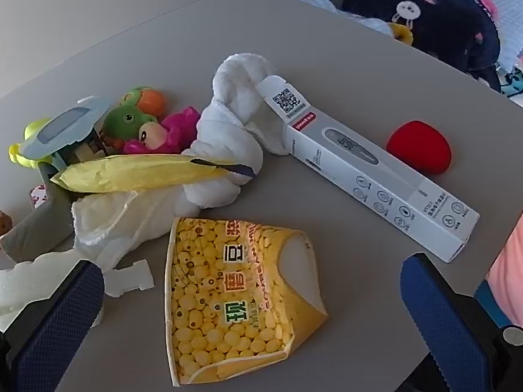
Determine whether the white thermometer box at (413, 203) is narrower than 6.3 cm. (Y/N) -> Y
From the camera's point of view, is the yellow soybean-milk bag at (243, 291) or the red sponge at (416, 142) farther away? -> red sponge
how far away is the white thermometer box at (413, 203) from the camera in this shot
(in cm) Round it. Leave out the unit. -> 20
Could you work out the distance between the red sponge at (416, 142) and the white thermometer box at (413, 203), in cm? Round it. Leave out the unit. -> 6
